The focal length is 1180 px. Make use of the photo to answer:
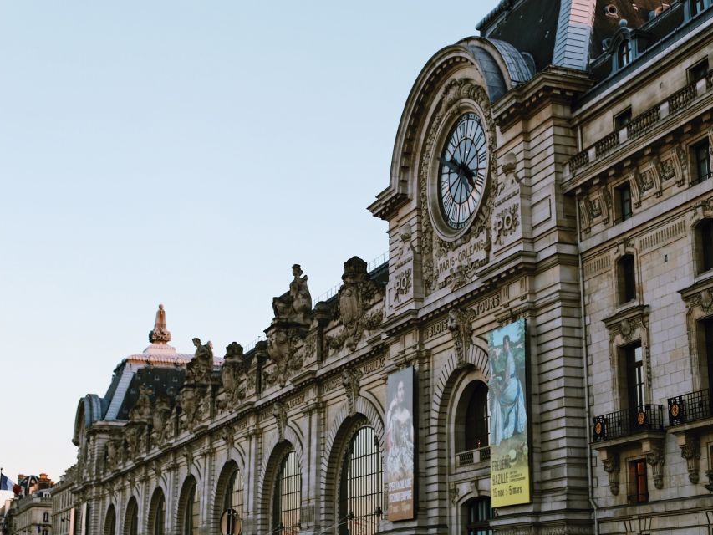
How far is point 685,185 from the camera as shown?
1545 inches

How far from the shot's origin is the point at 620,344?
4179 centimetres

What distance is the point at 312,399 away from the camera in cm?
7003

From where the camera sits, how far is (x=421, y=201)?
186 ft

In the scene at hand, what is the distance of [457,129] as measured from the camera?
178 ft

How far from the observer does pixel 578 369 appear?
1727 inches

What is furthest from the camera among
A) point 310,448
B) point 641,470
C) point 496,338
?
point 310,448

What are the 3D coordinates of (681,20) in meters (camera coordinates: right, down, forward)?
(11.90, -9.04, 43.15)

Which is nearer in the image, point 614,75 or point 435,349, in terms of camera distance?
point 614,75

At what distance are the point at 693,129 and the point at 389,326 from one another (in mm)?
21784

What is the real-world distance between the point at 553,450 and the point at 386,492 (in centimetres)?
1809

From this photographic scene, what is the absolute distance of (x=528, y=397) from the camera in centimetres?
4448

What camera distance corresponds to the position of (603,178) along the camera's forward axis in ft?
142

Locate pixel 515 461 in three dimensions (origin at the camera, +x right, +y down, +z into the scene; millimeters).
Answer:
(6015, 7328, 44698)

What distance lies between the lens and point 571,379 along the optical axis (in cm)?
4374

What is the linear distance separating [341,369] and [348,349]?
3.87 ft

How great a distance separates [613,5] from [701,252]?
16580 mm

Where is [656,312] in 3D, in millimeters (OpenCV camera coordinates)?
(10190, 1519, 40036)

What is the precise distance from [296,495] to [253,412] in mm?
8435

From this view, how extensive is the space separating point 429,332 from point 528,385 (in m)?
10.7

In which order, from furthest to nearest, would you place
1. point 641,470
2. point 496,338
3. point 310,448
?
point 310,448 > point 496,338 > point 641,470

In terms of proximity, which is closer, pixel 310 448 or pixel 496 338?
pixel 496 338

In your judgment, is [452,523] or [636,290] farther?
[452,523]
